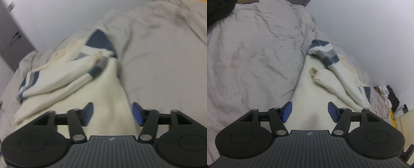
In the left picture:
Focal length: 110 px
> Compute the depth of the sweater seen at (68, 80) in camera coordinates.
(1) 31.1 centimeters
(2) 57.1 centimeters
1
> Find the distance between the surface at (46, 41) and the camera.
(1) 134.0 centimeters
(2) 274.6 centimeters
(3) 31.9 centimeters
(4) 65.4 centimeters
1
> camera to the surface at (168, 165) distance pls
(1) 3.4 centimeters
(2) 10.3 centimeters
(3) 2.0 centimeters
(4) 5.9 centimeters
1
> Give me the depth of the surface at (154, 125).
(1) 6.8 centimeters
(2) 4.9 centimeters
1
> In this photo, does the surface at (65, 101) lie less than 40 centimeters from the point the shot was taken from?
(1) No
(2) Yes
2
